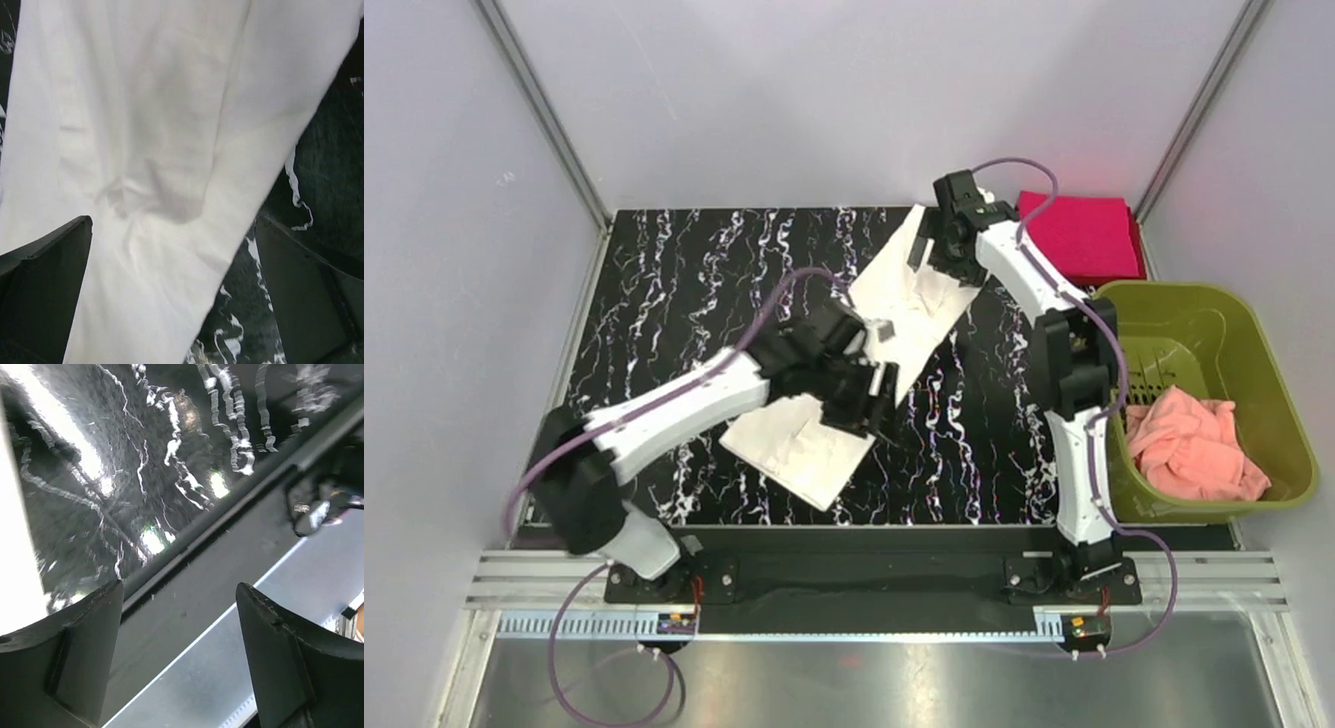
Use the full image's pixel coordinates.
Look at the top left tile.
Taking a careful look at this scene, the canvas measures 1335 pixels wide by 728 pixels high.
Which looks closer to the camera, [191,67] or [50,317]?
[50,317]

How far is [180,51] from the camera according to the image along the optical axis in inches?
8.15

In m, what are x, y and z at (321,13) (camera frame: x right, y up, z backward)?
(0.087, 0.105, -0.185)

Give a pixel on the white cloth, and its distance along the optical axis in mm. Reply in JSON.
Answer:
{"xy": [158, 113], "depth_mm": 222}

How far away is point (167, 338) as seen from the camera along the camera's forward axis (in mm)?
288

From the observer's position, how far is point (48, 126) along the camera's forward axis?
240mm

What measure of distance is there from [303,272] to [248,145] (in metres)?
0.135

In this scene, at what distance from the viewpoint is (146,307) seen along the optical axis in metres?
0.278

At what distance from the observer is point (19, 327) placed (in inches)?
3.17

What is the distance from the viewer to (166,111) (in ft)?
0.723

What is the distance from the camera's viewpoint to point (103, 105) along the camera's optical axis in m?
0.226

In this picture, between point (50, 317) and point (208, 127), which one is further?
point (208, 127)

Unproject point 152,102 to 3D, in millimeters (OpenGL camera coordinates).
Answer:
(-22, 59, -220)

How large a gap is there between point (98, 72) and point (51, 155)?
0.263 ft

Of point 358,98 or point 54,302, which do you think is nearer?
point 54,302

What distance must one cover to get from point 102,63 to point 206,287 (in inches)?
7.80

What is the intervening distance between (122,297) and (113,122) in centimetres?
16.3

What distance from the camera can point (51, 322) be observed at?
10.1 cm
